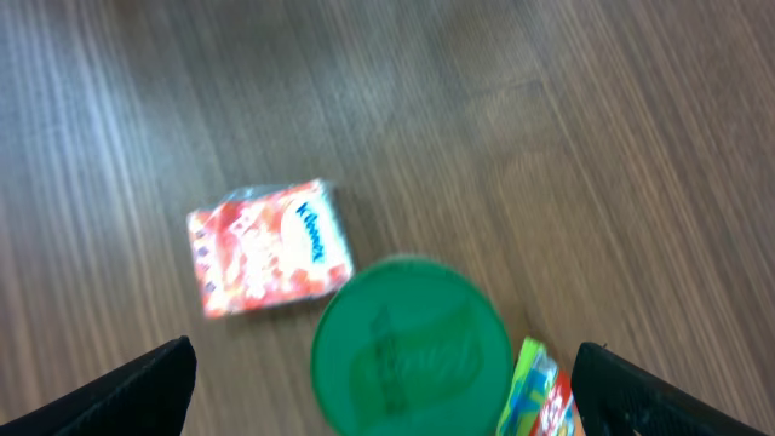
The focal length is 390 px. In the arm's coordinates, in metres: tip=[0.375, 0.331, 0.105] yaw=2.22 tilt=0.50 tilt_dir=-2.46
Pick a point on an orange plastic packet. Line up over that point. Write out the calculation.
Orange plastic packet: at (273, 259)
Going straight down, the gripper lands at: (385, 335)
Gap right in the picture ≈ -0.055 m
Gap up in the picture ≈ 0.020 m
Picture right, in the arm's axes = (cos(yaw), sin(yaw)) = (cos(2.22), sin(2.22)) = (-0.605, 0.797)
Picture up, in the arm's axes = (-sin(yaw), cos(yaw)) = (-0.797, -0.605)
Move = gap right × picture right + gap up × picture up = -0.055 × (-0.605, 0.797) + 0.020 × (-0.797, -0.605) = (0.017, -0.056) m
New position = tip + move = (0.375, 0.331) + (0.017, -0.056) = (0.392, 0.275) m
Length of the move = √(0.017² + (-0.056)²) = 0.059 m
Lined up before moving (within 0.02 m)? 0.059 ≥ 0.02, so no
